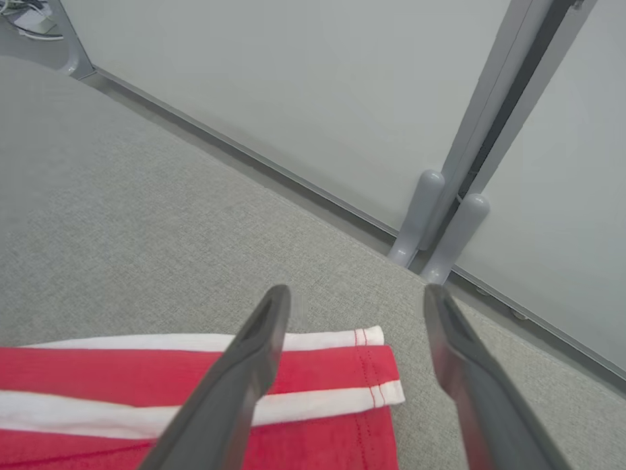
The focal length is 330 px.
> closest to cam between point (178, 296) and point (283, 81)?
Point (178, 296).
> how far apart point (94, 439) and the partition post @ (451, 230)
Approximately 48.9cm.
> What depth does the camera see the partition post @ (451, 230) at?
Approximately 50.9cm.
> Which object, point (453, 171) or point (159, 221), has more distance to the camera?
Point (453, 171).
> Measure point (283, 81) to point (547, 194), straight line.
Approximately 42.6cm.
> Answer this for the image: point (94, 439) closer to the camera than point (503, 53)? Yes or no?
Yes.
